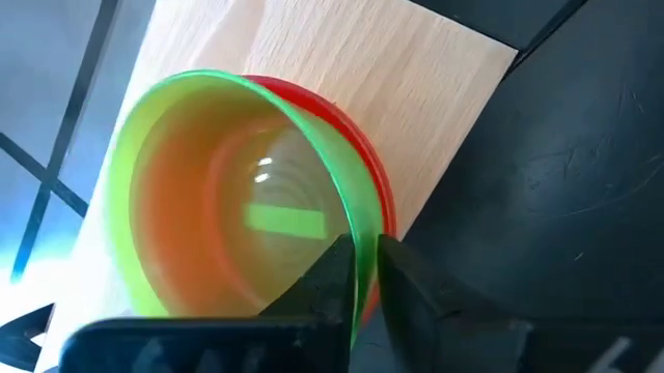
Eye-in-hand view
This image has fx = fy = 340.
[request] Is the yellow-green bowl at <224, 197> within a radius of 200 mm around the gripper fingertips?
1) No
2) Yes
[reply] 2
